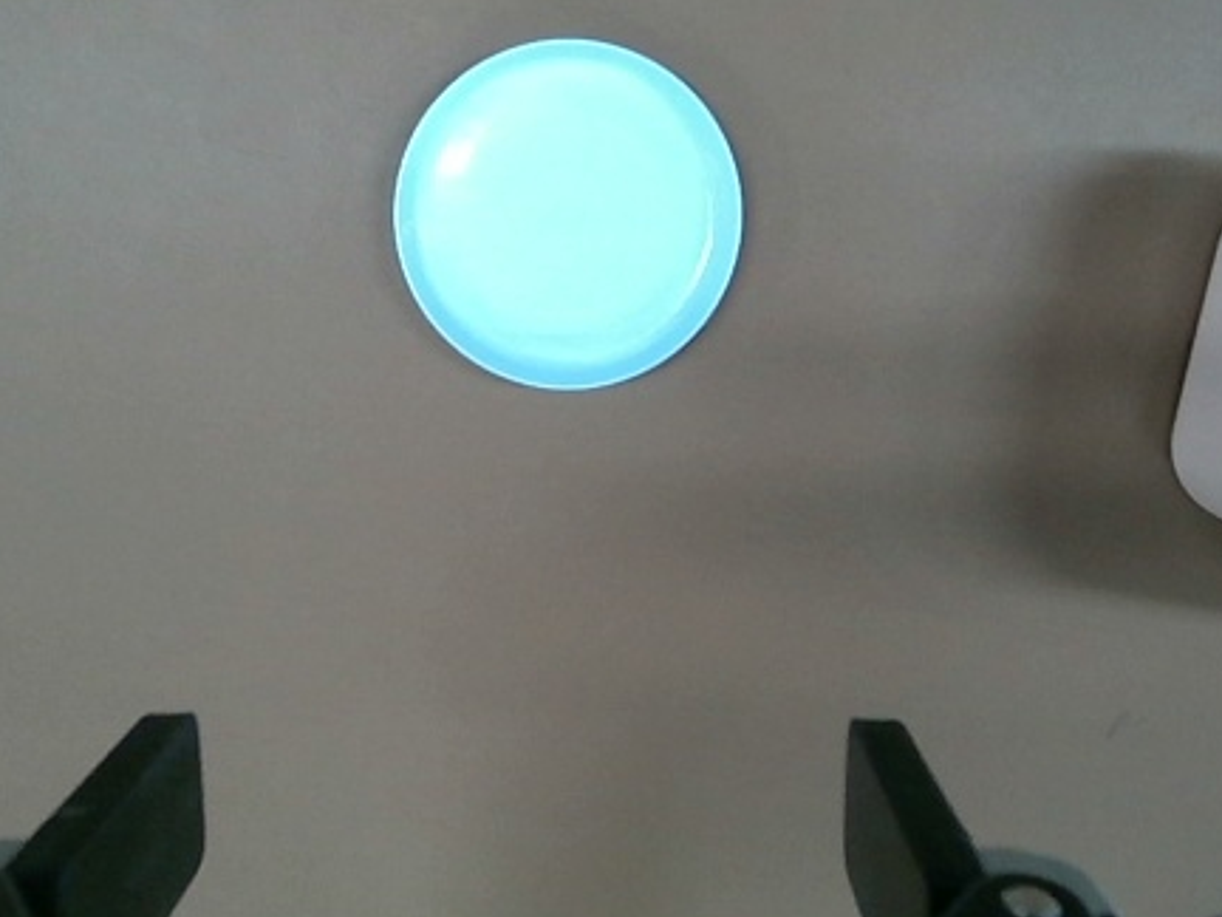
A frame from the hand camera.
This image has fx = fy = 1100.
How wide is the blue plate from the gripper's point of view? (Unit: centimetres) 18.7
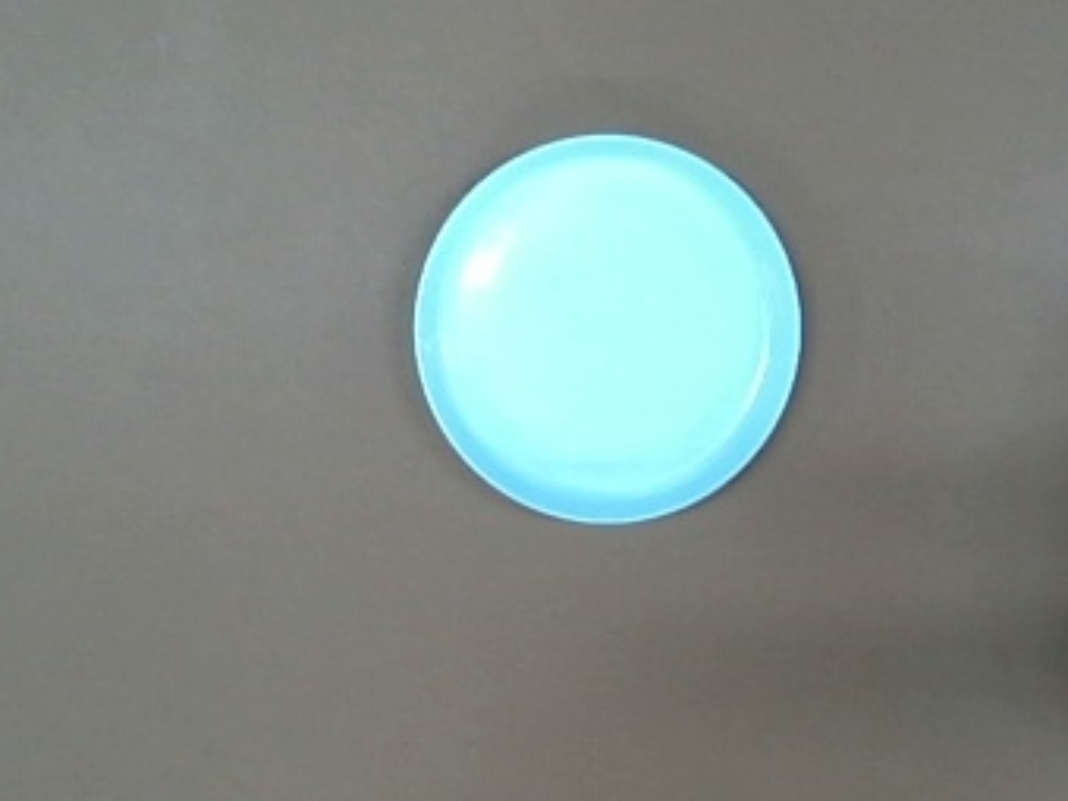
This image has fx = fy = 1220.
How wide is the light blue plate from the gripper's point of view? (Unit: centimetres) 18.8
